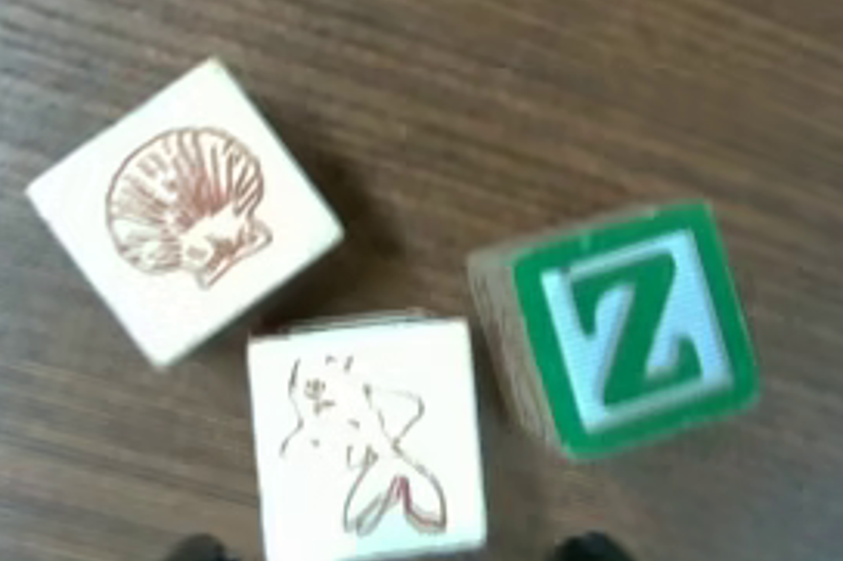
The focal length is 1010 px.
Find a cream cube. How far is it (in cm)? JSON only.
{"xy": [181, 209], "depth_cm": 13.1}
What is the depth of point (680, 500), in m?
0.17
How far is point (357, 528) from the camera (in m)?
0.13
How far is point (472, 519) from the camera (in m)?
0.13
